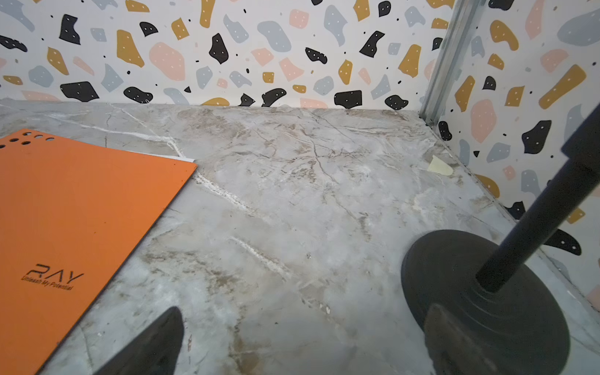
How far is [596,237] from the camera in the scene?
24.1 cm

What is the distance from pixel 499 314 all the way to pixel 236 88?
46.2 cm

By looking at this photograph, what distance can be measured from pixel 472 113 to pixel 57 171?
576 mm

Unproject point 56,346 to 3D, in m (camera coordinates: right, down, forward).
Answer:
(-0.159, 0.097, 0.169)

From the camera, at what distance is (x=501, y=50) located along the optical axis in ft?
1.115

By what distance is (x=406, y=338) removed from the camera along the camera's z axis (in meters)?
0.181

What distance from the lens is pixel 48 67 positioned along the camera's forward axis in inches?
16.72

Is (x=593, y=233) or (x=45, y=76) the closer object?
(x=593, y=233)

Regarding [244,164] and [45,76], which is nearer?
[244,164]

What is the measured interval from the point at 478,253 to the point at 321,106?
35.4 centimetres

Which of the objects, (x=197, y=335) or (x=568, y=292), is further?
(x=568, y=292)

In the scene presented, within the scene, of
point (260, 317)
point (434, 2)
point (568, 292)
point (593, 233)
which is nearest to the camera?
point (260, 317)

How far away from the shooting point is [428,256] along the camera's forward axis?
0.217 meters

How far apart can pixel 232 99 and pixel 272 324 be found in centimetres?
39.5

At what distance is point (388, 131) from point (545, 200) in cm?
28.0

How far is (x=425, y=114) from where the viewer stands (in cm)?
47.5

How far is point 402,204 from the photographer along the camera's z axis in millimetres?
282

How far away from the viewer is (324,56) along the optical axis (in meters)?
0.427

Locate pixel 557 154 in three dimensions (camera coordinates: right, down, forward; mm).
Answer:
(297, -35, 275)

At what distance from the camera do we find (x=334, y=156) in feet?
1.137

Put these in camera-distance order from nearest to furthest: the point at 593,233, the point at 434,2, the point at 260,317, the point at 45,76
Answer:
1. the point at 260,317
2. the point at 593,233
3. the point at 434,2
4. the point at 45,76

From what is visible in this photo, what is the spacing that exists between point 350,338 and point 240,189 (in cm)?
17.9

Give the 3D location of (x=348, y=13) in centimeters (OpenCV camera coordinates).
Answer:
(8.0, -26.6, 39.0)
